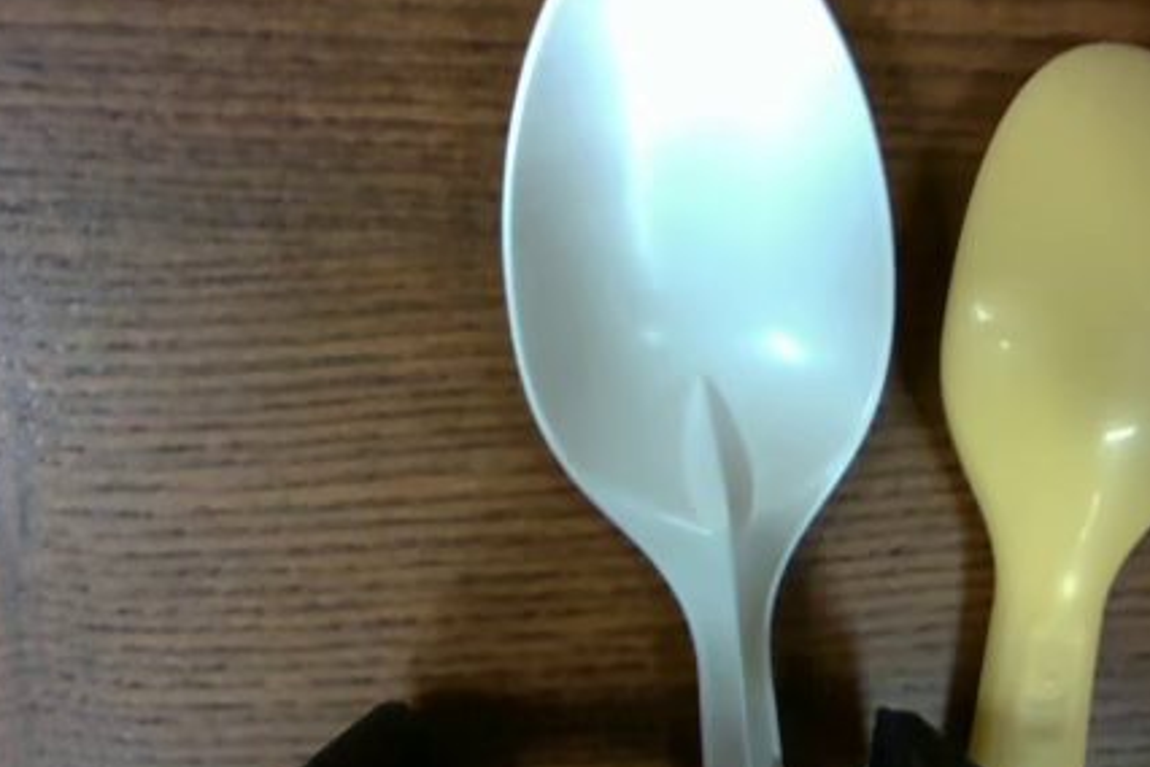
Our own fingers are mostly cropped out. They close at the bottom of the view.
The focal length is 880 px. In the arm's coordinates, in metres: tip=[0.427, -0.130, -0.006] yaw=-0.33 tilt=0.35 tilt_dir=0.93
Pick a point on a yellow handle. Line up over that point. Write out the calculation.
Yellow handle: pixel (1040, 654)
Going straight down, the gripper lands at: (639, 730)
Error right in the image ≈ 0.043 m
Error up in the image ≈ 0.010 m
Image right, in the arm's axes = (cos(yaw), sin(yaw)) = (cos(-0.33), sin(-0.33)) = (0.946, -0.324)
Image up, in the arm's axes = (-sin(yaw), cos(yaw)) = (0.324, 0.946)
Move = error right * image right + error up * image up = 0.043 * (0.946, -0.324) + 0.010 * (0.324, 0.946) = (0.044, -0.004) m
Target = tip + move = (0.427, -0.130) + (0.044, -0.004) = (0.471, -0.134) m
Length of the move = sqrt(0.044^2 + (-0.004)^2) = 0.044 m
Lined up already (within 0.02 m)? 0.044 >= 0.02, so no
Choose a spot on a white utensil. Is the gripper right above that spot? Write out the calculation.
White utensil: pixel (697, 222)
Going straight down, the gripper lands at: (639, 730)
Error right in the image ≈ 0.004 m
Error up in the image ≈ 0.055 m
Image right, in the arm's axes = (cos(yaw), sin(yaw)) = (cos(-0.33), sin(-0.33)) = (0.946, -0.324)
Image up, in the arm's axes = (-sin(yaw), cos(yaw)) = (0.324, 0.946)
Move = error right * image right + error up * image up = 0.004 * (0.946, -0.324) + 0.055 * (0.324, 0.946) = (0.022, 0.051) m
Target = tip + move = (0.427, -0.130) + (0.022, 0.051) = (0.449, -0.079) m
Length of the move = sqrt(0.022^2 + 0.051^2) = 0.056 m
Lined up (within 0.02 m)? 0.056 >= 0.02, so no
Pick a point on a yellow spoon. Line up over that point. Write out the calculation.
Yellow spoon: pixel (1105, 338)
Going straight down, the gripper lands at: (639, 730)
Error right in the image ≈ 0.045 m
Error up in the image ≈ 0.045 m
Image right, in the arm's axes = (cos(yaw), sin(yaw)) = (cos(-0.33), sin(-0.33)) = (0.946, -0.324)
Image up, in the arm's axes = (-sin(yaw), cos(yaw)) = (0.324, 0.946)
Move = error right * image right + error up * image up = 0.045 * (0.946, -0.324) + 0.045 * (0.324, 0.946) = (0.057, 0.028) m
Target = tip + move = (0.427, -0.130) + (0.057, 0.028) = (0.484, -0.102) m
Length of the move = sqrt(0.057^2 + 0.028^2) = 0.064 m
Lined up already (within 0.02 m)? 0.064 >= 0.02, so no
